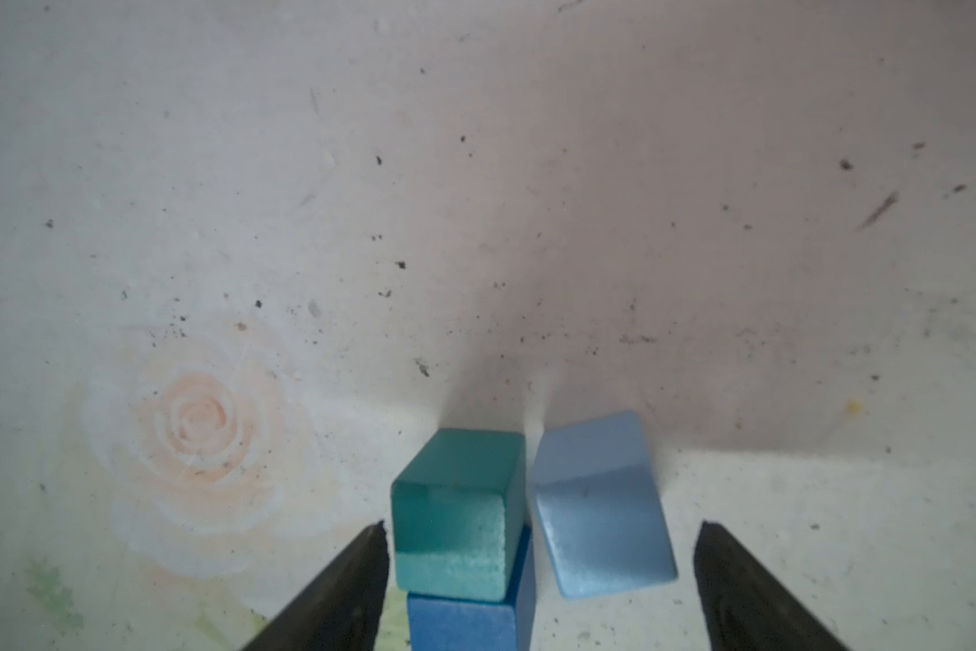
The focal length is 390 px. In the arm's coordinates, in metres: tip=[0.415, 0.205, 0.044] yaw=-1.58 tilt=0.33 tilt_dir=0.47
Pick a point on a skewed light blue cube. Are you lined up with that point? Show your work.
Skewed light blue cube: at (598, 510)
Going straight down, the gripper lands at: (539, 541)
Error right in the image ≈ 0.014 m
Error up in the image ≈ 0.009 m
Image right, in the arm's axes = (cos(yaw), sin(yaw)) = (cos(-1.58), sin(-1.58)) = (-0.009, -1.000)
Image up, in the arm's axes = (-sin(yaw), cos(yaw)) = (1.000, -0.009)
Move = error right × image right + error up × image up = 0.014 × (-0.009, -1.000) + 0.009 × (1.000, -0.009) = (0.009, -0.014) m
New position = tip + move = (0.415, 0.205) + (0.009, -0.014) = (0.424, 0.191) m
Distance to move = √(0.009² + (-0.014)²) = 0.017 m
Lined up (within 0.02 m)? 0.017 < 0.02, so yes
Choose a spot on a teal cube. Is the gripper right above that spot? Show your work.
Teal cube: at (456, 510)
Going straight down, the gripper lands at: (539, 541)
Error right in the image ≈ -0.021 m
Error up in the image ≈ 0.007 m
Image right, in the arm's axes = (cos(yaw), sin(yaw)) = (cos(-1.58), sin(-1.58)) = (-0.009, -1.000)
Image up, in the arm's axes = (-sin(yaw), cos(yaw)) = (1.000, -0.009)
Move = error right × image right + error up × image up = -0.021 × (-0.009, -1.000) + 0.007 × (1.000, -0.009) = (0.007, 0.021) m
New position = tip + move = (0.415, 0.205) + (0.007, 0.021) = (0.422, 0.226) m
Distance to move = √(0.007² + 0.021²) = 0.022 m
Lined up (within 0.02 m)? 0.022 ≥ 0.02, so no
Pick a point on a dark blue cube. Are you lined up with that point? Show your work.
Dark blue cube: at (467, 621)
Going straight down, the gripper lands at: (539, 541)
Error right in the image ≈ -0.019 m
Error up in the image ≈ -0.023 m
Image right, in the arm's axes = (cos(yaw), sin(yaw)) = (cos(-1.58), sin(-1.58)) = (-0.009, -1.000)
Image up, in the arm's axes = (-sin(yaw), cos(yaw)) = (1.000, -0.009)
Move = error right × image right + error up × image up = -0.019 × (-0.009, -1.000) + (-0.023) × (1.000, -0.009) = (-0.023, 0.019) m
New position = tip + move = (0.415, 0.205) + (-0.023, 0.019) = (0.392, 0.224) m
Distance to move = √((-0.023)² + 0.019²) = 0.030 m
Lined up (within 0.02 m)? 0.030 ≥ 0.02, so no
